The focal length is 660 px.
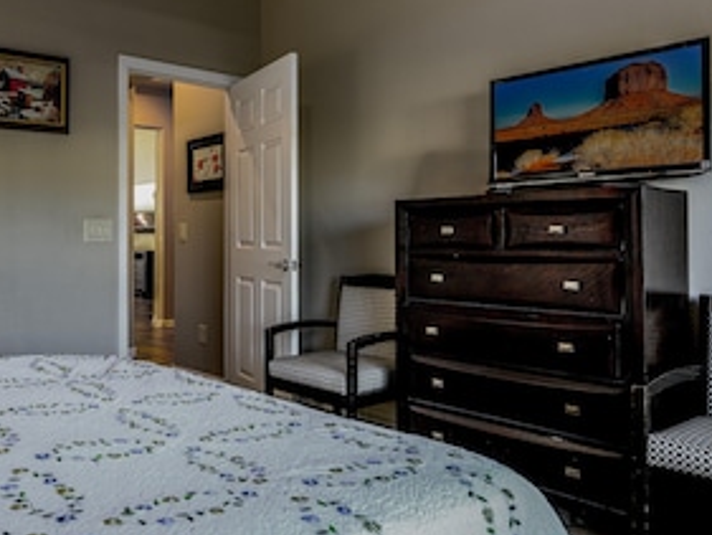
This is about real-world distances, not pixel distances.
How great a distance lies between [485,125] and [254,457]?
8.31 ft

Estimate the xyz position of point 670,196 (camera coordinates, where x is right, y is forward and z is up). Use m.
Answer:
(1.07, 2.76, 0.27)

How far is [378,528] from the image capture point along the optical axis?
1105 mm

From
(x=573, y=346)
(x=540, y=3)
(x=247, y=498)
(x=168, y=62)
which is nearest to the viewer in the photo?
(x=247, y=498)

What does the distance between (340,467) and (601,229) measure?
162cm

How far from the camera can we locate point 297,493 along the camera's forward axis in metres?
1.14

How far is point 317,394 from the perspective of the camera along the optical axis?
328 cm

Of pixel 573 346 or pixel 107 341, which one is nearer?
pixel 573 346

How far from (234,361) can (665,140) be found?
2.57 meters

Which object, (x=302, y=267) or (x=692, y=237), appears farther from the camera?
(x=302, y=267)

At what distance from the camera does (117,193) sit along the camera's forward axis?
3618 millimetres

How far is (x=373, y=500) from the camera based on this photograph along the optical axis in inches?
45.9

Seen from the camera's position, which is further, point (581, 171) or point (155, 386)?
point (581, 171)

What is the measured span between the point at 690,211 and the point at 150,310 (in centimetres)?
723

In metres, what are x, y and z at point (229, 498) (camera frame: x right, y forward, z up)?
(-0.21, 1.08, -0.37)

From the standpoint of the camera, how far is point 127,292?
3717 mm

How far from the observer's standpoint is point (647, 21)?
3022 mm

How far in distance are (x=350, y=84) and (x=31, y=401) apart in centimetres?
292

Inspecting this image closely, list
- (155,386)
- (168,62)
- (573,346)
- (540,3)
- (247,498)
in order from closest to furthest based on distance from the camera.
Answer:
(247,498), (155,386), (573,346), (540,3), (168,62)

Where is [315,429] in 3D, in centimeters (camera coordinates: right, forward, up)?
(-11, 152, -36)

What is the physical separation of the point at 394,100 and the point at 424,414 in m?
1.73

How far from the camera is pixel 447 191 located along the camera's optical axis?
141 inches

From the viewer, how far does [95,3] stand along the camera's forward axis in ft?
11.3
